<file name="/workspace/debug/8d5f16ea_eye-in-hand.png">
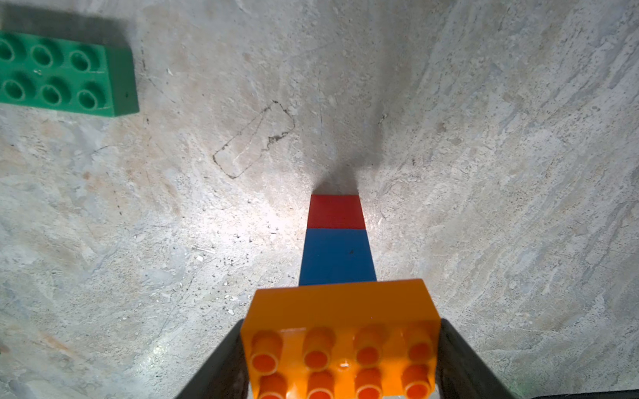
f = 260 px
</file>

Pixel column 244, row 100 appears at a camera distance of 15.3 centimetres.
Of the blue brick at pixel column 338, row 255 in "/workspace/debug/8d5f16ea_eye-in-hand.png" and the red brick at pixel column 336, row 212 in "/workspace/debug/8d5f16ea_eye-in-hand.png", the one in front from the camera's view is the blue brick.
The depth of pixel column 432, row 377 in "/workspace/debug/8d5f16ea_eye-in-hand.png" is 8.6 centimetres.
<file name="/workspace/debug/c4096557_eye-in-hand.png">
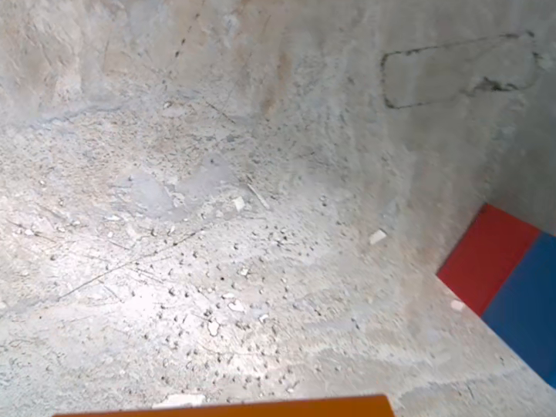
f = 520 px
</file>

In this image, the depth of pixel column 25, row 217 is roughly 19.3 centimetres.
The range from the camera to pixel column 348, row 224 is 20.5 centimetres.
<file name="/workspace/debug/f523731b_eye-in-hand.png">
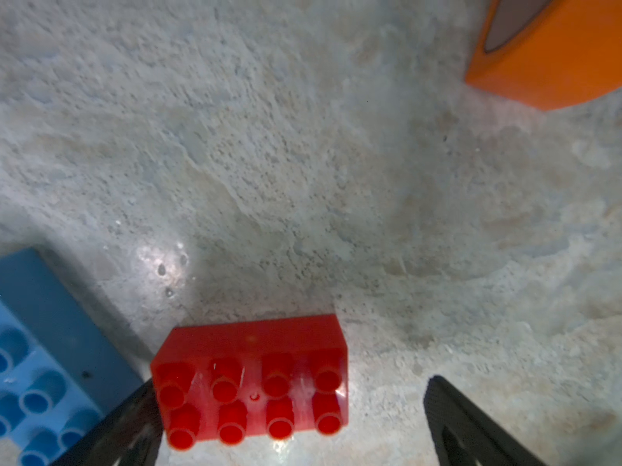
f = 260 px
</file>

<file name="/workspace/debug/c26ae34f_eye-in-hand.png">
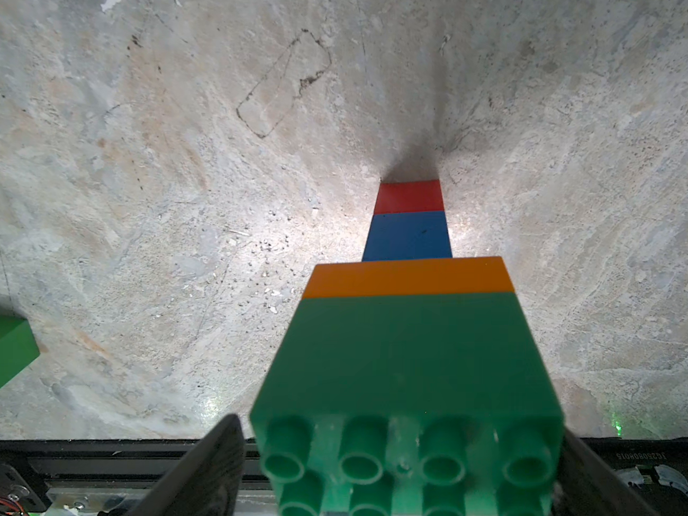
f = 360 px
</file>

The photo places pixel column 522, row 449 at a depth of 6.6 centimetres.
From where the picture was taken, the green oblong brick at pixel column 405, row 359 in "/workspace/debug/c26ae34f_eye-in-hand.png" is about 8.1 centimetres away.
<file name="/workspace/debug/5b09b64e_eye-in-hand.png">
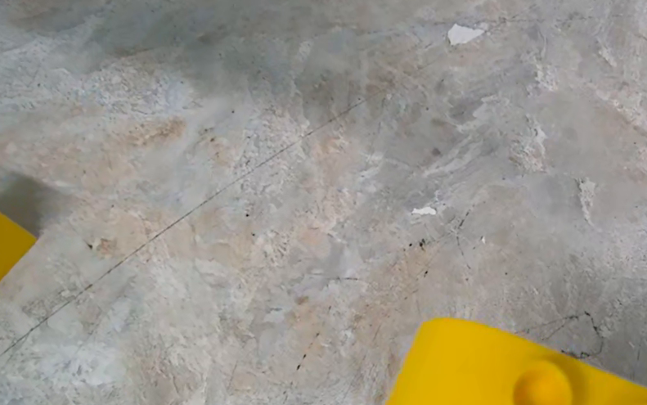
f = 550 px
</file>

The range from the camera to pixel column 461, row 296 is 24.3 centimetres.
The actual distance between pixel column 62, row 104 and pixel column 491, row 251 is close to 23.3 centimetres.
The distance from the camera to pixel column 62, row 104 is 34.7 centimetres.
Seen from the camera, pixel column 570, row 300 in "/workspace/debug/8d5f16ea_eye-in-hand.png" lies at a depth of 20.6 centimetres.
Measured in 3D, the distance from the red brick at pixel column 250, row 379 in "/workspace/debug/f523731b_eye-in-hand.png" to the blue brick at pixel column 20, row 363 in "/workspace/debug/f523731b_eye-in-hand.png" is 7.2 centimetres.
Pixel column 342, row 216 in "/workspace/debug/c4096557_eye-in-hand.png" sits 20.4 centimetres from the camera.
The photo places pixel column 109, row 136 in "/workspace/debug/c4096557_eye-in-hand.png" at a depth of 19.0 centimetres.
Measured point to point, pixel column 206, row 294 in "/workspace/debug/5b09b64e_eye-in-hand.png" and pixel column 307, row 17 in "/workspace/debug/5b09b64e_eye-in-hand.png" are 16.3 centimetres apart.
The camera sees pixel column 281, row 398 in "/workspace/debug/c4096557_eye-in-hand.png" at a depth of 21.8 centimetres.
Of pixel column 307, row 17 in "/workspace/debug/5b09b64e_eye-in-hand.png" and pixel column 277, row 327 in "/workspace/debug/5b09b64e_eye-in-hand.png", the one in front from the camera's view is pixel column 277, row 327 in "/workspace/debug/5b09b64e_eye-in-hand.png".
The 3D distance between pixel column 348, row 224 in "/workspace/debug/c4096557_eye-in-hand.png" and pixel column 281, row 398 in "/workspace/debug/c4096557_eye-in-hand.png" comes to 7.4 centimetres.
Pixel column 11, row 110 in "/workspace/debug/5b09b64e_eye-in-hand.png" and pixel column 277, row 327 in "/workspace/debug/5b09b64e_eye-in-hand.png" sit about 18.4 centimetres from each other.
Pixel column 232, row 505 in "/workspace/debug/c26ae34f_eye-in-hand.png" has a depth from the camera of 10.3 centimetres.
